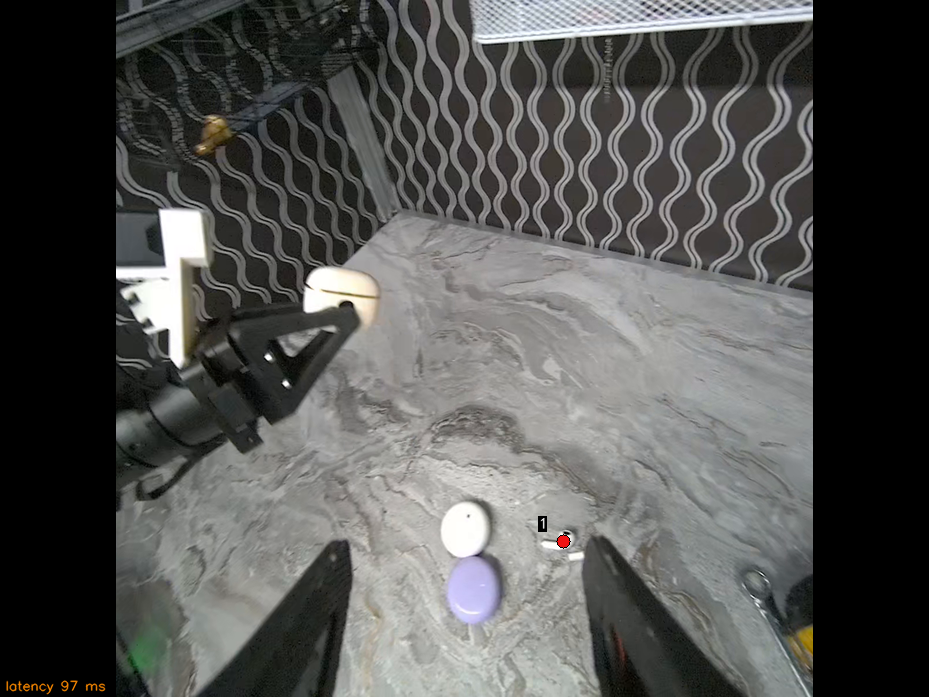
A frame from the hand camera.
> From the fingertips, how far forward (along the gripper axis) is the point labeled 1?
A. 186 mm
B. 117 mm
A
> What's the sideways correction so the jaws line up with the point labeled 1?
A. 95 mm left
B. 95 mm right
B
